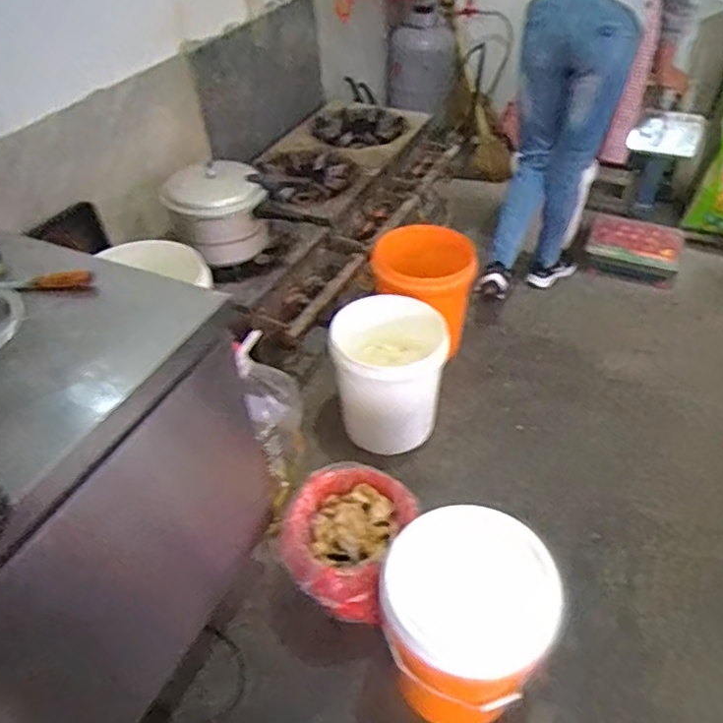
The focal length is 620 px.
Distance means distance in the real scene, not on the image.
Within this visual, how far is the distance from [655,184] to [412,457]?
167.4 cm

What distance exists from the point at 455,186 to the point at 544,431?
4.682ft

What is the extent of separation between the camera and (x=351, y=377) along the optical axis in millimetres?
1677

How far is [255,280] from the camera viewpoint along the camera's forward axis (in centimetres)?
177.3

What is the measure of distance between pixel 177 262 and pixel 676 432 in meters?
1.51

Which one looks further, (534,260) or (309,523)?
(534,260)

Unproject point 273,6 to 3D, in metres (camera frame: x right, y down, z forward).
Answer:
(-0.319, -1.302, 2.331)

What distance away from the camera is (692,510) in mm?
1640

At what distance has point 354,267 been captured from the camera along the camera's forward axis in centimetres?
195.0

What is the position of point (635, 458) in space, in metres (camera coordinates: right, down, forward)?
(0.786, 0.279, 1.750)

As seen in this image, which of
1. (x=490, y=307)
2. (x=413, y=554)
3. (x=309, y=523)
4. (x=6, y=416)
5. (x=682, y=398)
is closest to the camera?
(x=6, y=416)

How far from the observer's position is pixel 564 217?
220.4cm

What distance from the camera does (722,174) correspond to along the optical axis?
230.3cm

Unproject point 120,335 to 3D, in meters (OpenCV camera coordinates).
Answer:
(-0.368, -0.039, 0.974)

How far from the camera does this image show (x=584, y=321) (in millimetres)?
2276

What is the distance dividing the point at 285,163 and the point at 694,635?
6.240 ft

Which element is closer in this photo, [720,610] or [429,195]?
[720,610]

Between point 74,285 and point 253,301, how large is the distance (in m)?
0.74

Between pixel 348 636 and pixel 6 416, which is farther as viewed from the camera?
pixel 348 636

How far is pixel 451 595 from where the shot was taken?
111.3 cm

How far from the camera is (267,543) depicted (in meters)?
1.52

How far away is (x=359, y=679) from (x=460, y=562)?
1.344ft

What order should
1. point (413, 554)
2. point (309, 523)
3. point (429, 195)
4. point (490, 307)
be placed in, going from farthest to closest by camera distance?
point (429, 195) → point (490, 307) → point (309, 523) → point (413, 554)
